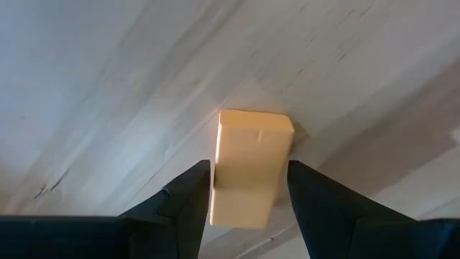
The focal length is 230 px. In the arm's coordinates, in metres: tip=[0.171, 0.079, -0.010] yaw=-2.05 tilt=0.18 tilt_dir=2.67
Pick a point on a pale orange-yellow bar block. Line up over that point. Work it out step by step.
Pale orange-yellow bar block: at (250, 162)
Where the gripper would land: (253, 172)
Error right in the picture ≈ -0.002 m
Error up in the picture ≈ 0.011 m
Picture right, in the arm's axes = (cos(yaw), sin(yaw)) = (cos(-2.05), sin(-2.05)) = (-0.461, -0.887)
Picture up, in the arm's axes = (-sin(yaw), cos(yaw)) = (0.887, -0.461)
Move = error right × picture right + error up × picture up = -0.002 × (-0.461, -0.887) + 0.011 × (0.887, -0.461) = (0.011, -0.003) m
Target = tip + move = (0.171, 0.079) + (0.011, -0.003) = (0.182, 0.076) m
Distance to move = √(0.011² + (-0.003)²) = 0.011 m
Lined up already (within 0.02 m)? 0.011 < 0.02, so yes
